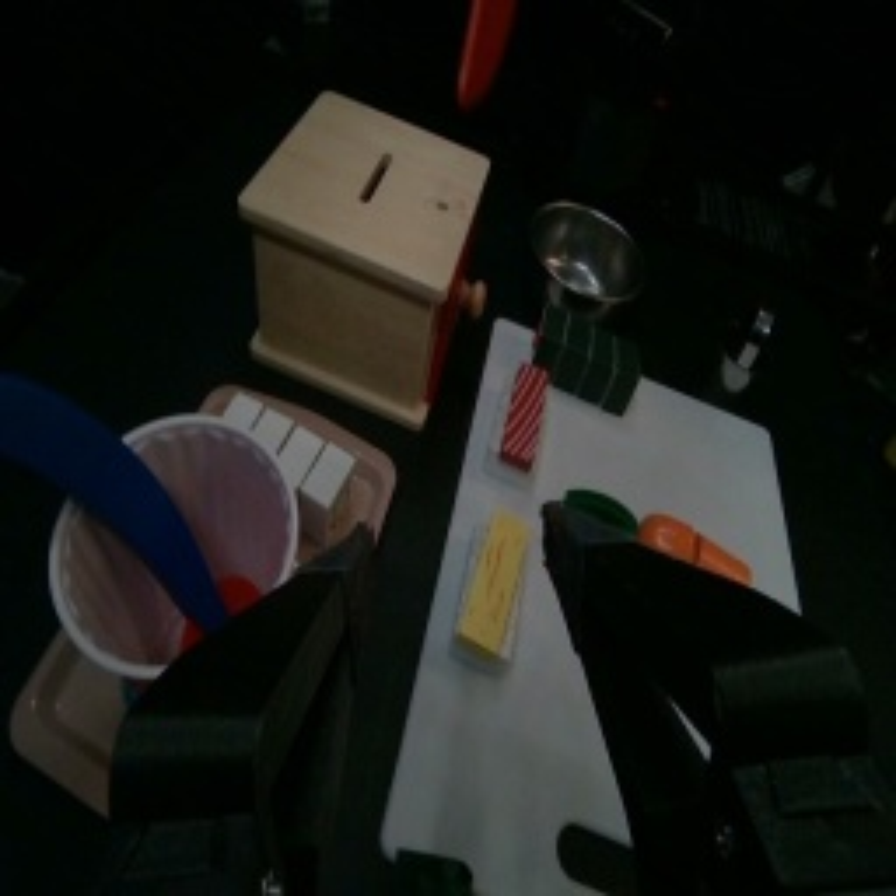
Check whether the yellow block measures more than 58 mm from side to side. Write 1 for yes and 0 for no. 0
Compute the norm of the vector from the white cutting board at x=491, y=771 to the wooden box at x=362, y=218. 279 mm.
